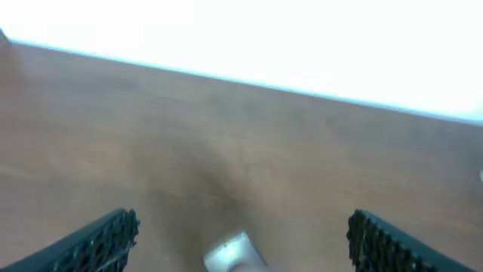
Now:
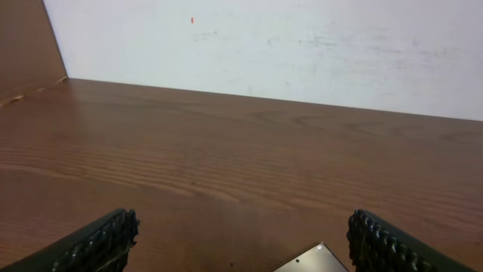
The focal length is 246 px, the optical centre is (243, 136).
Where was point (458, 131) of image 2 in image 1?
[380, 110]
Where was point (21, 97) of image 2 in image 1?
out of view
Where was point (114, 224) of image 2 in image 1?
on the gripper
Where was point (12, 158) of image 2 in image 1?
out of view
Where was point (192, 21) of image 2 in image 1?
out of view
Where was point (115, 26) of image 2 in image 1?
out of view
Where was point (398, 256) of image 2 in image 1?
on the gripper
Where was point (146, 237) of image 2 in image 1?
hidden
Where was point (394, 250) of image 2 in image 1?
on the gripper
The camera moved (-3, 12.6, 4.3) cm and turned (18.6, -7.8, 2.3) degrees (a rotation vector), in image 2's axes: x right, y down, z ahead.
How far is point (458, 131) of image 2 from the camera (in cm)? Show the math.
Match in image 1: (380, 110)
Lens distortion: small
With the camera's turn undone = (380, 110) rotated by (-18.6, 7.8, -2.3) degrees = (431, 185)
Shift in y = 185 - 131 = 54 px
Pixels from centre = 185 - 136 = 49 px
Depth = (focal length · move down - pixels from centre · move ahead) / shift = (246 · 12.6 - 49 · 4.3) / 54 = (3099.6 - 210.7) / 54 = 2888.9 / 54 = 53.5 cm
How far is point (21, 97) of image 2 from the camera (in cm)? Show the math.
Match in image 1: out of view, so can't triangulate
Estimated depth ≈ 53.4 cm
